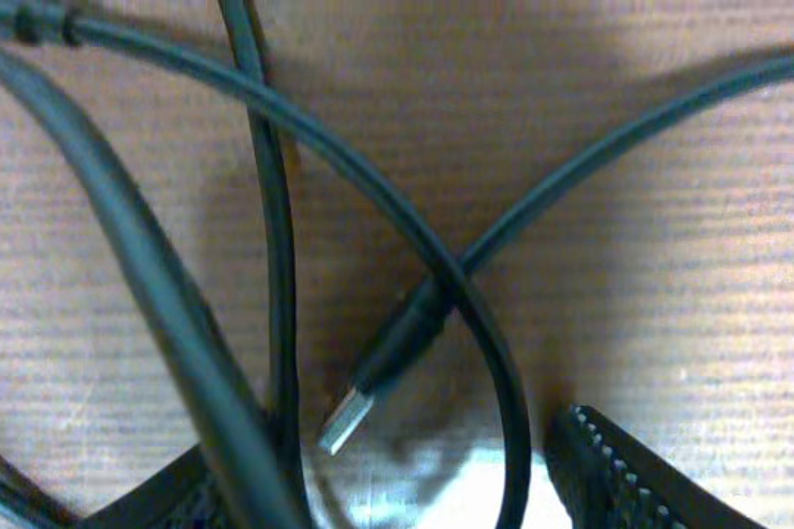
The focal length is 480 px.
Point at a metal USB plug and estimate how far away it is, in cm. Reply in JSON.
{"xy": [352, 419], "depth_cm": 9.7}
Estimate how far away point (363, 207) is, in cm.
9.2
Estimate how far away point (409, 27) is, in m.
0.087
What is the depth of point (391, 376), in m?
0.096
